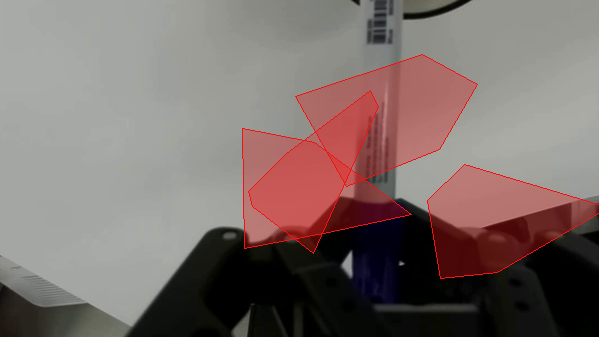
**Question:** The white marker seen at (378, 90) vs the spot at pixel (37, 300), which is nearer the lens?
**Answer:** The white marker seen at (378, 90)

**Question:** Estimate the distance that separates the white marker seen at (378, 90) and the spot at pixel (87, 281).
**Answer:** 55.4 centimetres

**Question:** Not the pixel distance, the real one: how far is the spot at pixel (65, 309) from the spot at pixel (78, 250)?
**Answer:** 87.4 centimetres

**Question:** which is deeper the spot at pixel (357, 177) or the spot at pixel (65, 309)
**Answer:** The spot at pixel (65, 309)

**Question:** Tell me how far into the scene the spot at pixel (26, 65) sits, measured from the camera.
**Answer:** 32.8 centimetres

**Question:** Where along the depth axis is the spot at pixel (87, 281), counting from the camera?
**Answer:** 56.0 centimetres

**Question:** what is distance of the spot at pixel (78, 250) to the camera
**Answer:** 50.8 centimetres

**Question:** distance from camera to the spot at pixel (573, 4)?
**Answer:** 28.7 centimetres

